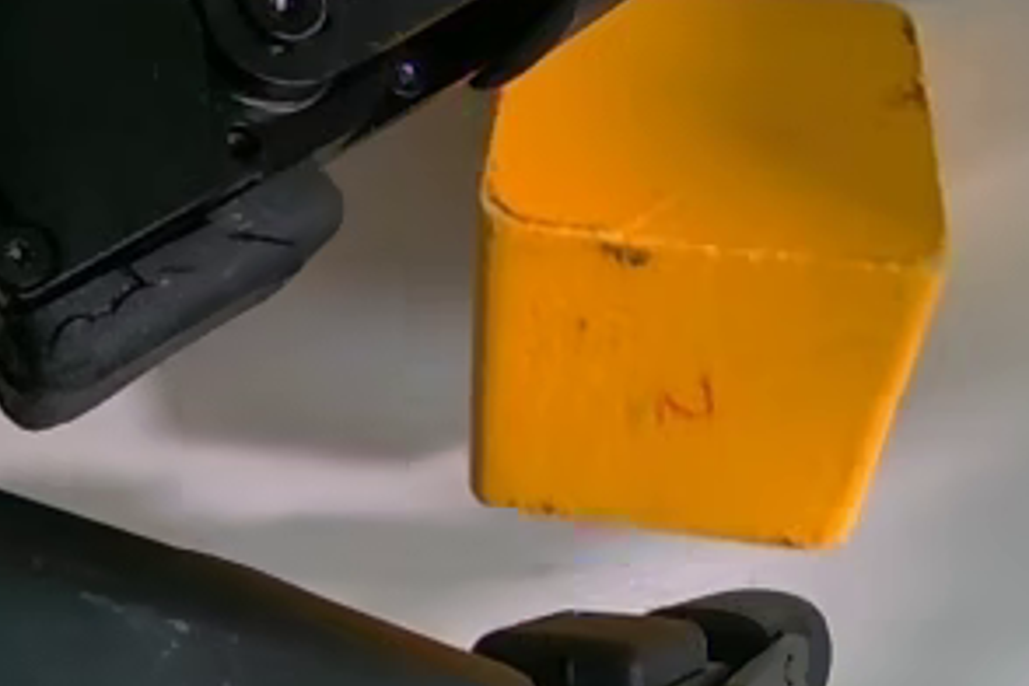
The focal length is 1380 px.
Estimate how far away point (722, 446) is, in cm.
15.5
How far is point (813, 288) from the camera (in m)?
0.139
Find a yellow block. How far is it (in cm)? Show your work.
Position in the image: (705, 257)
Opposite edges: (482, 238), (938, 283)
Apparent size = sqrt((938 - 482)**2 + (283 - 238)**2) = 458 px
Physical size ~ 4.6 cm
Depth = focal length * physical size / apparent size = 1380 * 4.6 / 458 = 13.9 cm
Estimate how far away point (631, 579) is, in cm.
25.6
